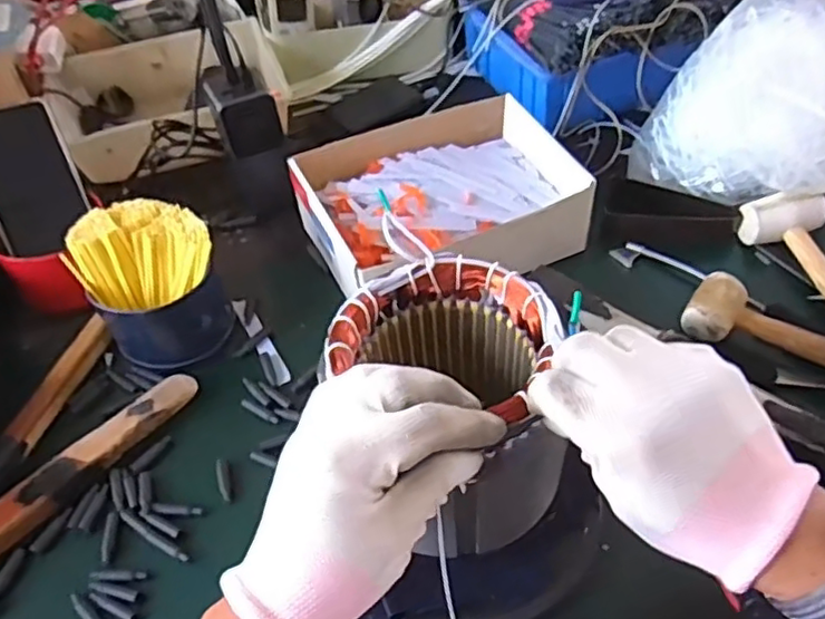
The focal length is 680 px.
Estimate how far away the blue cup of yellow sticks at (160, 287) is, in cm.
57.5
